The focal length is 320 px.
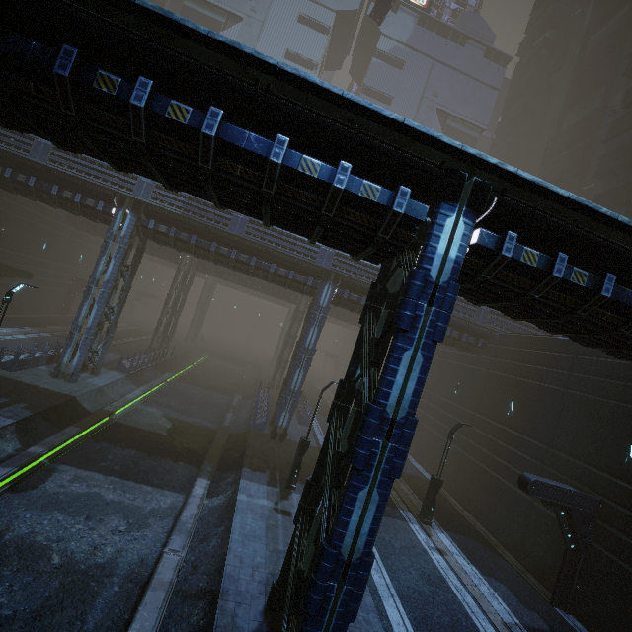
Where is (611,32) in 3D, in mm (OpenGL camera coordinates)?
(39192, 37622, -41875)

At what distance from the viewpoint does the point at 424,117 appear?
1949 inches

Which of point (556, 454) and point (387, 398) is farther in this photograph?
point (556, 454)

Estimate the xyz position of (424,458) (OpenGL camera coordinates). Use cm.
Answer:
(909, -1199, -2656)

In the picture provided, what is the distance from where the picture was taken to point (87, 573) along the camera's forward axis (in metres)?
9.30

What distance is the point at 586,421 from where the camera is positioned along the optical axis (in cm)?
1532

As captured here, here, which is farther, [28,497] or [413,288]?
[28,497]

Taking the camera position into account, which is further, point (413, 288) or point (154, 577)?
point (154, 577)

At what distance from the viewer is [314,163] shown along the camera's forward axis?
6.41 meters

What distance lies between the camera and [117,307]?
22.1m

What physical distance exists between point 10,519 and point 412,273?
1446cm

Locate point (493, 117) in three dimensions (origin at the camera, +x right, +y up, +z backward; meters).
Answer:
(30.57, 34.32, -54.50)

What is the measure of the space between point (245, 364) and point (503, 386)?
36957 mm

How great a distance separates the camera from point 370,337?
8.41 metres

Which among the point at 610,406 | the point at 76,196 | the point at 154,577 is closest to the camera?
the point at 154,577

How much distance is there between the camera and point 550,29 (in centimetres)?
5284

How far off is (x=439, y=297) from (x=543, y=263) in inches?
105

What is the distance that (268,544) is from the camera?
37.2 ft

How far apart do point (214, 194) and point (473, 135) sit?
5837 centimetres

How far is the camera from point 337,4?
156 ft

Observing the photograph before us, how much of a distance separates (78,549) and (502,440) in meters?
21.2

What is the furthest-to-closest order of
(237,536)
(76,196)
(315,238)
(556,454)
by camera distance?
(76,196), (556,454), (237,536), (315,238)

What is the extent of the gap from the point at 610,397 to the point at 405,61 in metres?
55.4
